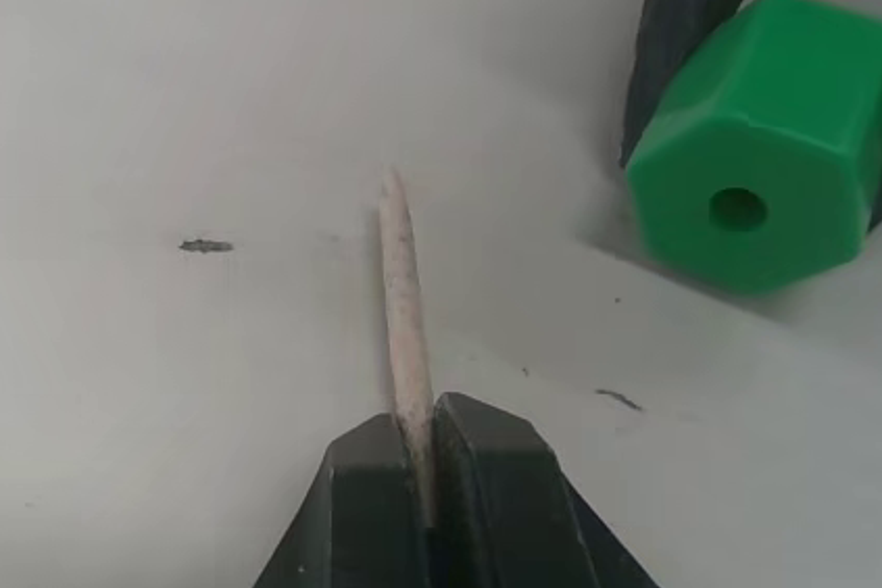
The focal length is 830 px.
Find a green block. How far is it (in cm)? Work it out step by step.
Location: (753, 172)
Edges: (658, 111), (878, 177)
Apparent size = √((878 − 658)² + (177 − 111)²) = 230 px
Real size ≈ 2.8 cm
Distance from the camera = focal length × real size / apparent size = 830 × 2.8 / 230 = 10.1 cm
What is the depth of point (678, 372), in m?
0.11
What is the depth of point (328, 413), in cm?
10.3
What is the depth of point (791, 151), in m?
0.10
